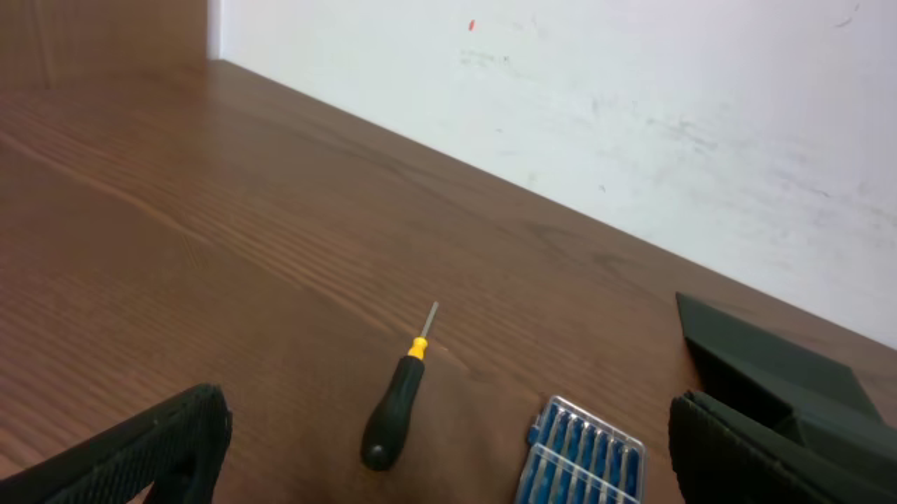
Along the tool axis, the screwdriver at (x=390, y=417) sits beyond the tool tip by 0.120 m.
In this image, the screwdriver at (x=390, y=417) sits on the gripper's left.
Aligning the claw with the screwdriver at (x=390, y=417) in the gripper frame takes 0.035 m left and 0.126 m down.
